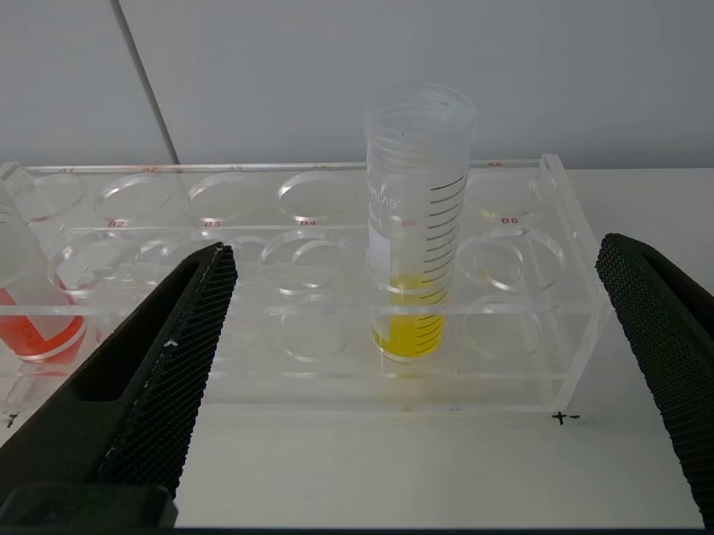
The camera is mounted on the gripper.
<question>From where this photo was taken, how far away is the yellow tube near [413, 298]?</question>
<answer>6.2 inches</answer>
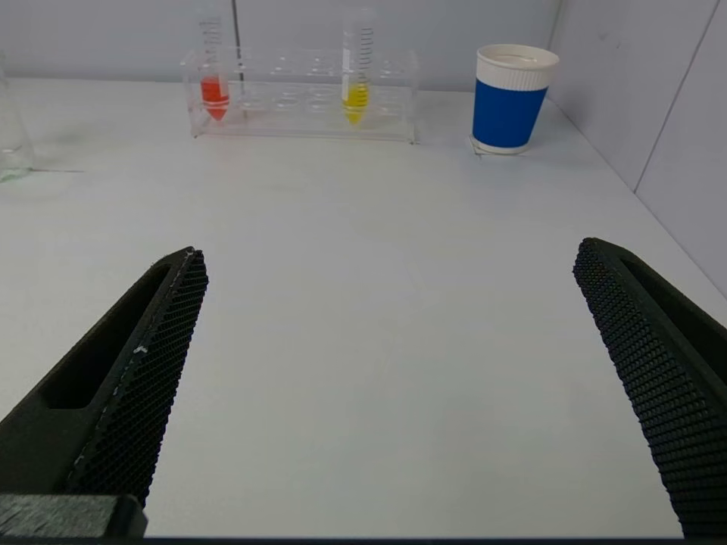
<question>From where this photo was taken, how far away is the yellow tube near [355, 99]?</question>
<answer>20.0 inches</answer>
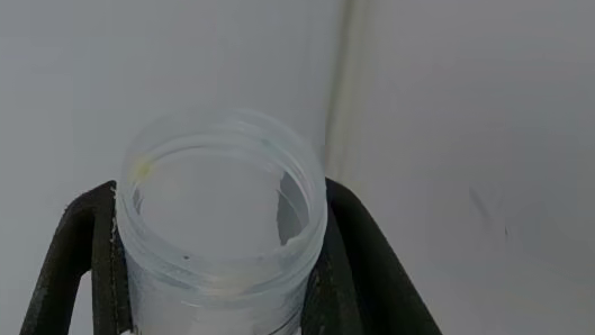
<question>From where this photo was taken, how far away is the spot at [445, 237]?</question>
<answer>14.0 inches</answer>
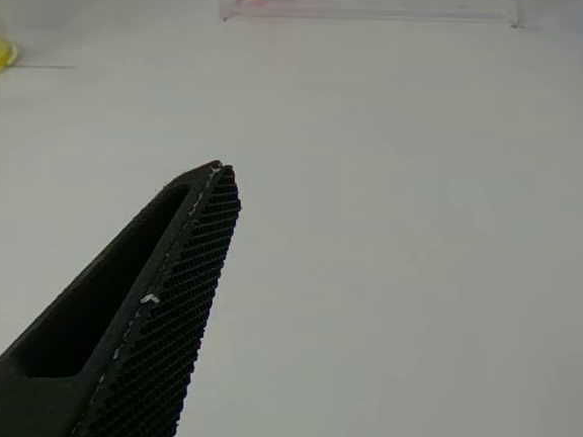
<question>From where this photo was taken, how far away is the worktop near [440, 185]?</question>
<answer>13.7 inches</answer>
